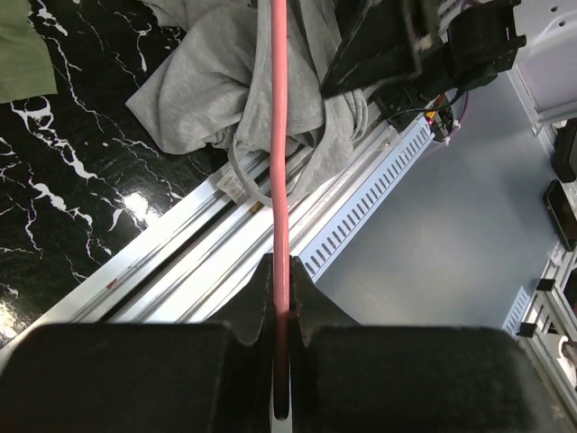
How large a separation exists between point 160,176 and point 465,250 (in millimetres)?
478

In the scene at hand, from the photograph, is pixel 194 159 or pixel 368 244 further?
pixel 368 244

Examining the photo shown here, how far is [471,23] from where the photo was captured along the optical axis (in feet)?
1.350

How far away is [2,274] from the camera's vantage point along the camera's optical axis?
0.893 feet

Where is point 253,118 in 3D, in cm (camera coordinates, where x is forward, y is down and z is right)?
(34.5, -9.9, -3.5)

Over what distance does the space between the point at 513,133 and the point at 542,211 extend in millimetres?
171

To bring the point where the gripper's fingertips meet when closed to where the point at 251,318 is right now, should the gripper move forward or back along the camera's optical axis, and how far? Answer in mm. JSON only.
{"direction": "back", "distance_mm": 68}

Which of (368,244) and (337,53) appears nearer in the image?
(337,53)

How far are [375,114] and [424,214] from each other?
0.164 m

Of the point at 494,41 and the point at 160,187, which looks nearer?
the point at 160,187

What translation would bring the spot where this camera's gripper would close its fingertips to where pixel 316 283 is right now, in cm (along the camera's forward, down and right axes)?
(26.8, 5.6, 3.4)

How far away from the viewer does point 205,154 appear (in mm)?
363

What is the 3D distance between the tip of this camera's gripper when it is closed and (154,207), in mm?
226

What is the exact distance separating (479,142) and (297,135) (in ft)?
1.307

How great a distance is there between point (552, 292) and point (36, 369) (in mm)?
819

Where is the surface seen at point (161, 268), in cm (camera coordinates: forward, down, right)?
(33.5, 4.6, -12.2)

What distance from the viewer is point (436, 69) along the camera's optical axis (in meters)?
0.477

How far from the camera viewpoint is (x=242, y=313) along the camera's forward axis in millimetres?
85

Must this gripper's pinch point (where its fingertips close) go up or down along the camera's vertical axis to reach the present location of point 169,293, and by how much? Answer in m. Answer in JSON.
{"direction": "down", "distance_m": 0.051}

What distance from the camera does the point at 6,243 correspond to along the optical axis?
27.5 centimetres

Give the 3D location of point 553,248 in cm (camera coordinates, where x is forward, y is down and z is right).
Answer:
(71.2, 5.9, 53.9)

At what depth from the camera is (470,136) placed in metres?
0.601

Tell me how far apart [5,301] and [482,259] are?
2.069 ft

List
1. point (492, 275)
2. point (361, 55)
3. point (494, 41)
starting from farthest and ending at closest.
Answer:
point (492, 275)
point (494, 41)
point (361, 55)

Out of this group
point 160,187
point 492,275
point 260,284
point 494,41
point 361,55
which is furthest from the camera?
point 492,275

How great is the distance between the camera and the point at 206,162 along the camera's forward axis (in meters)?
0.364

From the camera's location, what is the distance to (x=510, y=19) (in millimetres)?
392
